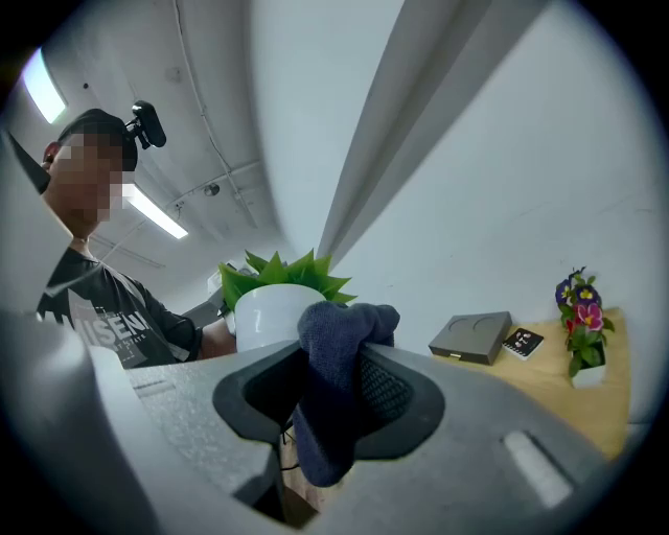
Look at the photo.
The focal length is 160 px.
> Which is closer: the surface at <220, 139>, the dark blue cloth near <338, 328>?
The dark blue cloth near <338, 328>
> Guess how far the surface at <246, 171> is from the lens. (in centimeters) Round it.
177 cm
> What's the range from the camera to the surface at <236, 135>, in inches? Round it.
51 in
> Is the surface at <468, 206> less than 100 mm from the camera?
No
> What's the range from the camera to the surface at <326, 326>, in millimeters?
91 mm
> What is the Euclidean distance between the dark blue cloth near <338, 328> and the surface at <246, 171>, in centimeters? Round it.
239 cm
